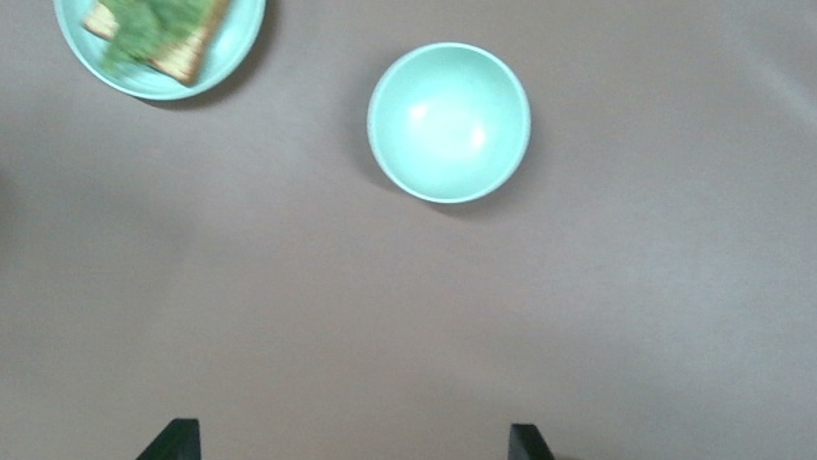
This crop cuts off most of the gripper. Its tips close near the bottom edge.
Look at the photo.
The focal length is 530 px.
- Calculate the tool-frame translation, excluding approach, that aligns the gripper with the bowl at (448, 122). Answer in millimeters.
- right by 66 mm, up by 155 mm
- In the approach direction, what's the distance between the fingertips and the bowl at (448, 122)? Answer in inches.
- 13.4 in
